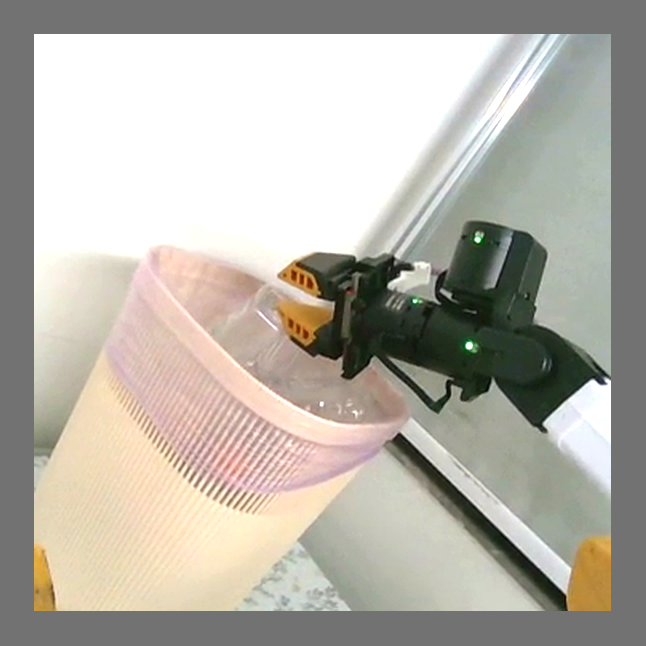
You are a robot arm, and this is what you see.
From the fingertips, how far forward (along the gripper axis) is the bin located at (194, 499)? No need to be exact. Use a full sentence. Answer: The remaining forward travel before the fingers are even with the bin located at (194, 499) is 31 centimeters.
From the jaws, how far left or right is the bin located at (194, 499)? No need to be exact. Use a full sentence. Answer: The TCP must translate sideways to align with the bin located at (194, 499), by 8 centimeters to the left.
